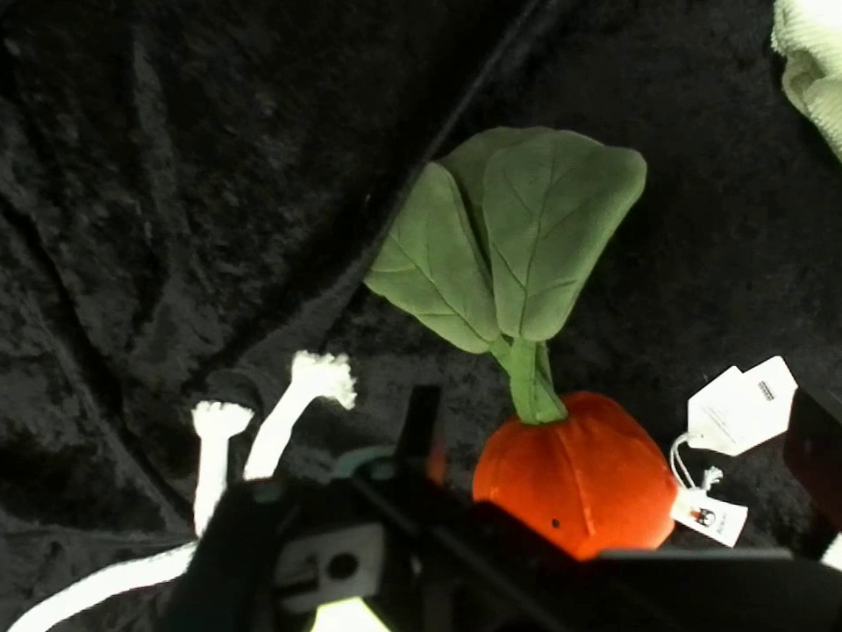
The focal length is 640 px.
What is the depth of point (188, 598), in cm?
8.4
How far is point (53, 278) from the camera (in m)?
0.307
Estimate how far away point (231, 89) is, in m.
0.283
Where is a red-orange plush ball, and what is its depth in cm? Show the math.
Position in the image: (574, 472)
Endpoints: (501, 426), (673, 523)
Apparent size = √((673 − 501)² + (523 − 426)²) = 197 px
Actual size ≈ 7.8 cm
Depth = focal length × actual size / apparent size = 640 × 7.8 / 197 = 25.3 cm
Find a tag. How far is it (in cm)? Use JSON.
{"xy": [706, 514], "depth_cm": 30.1}
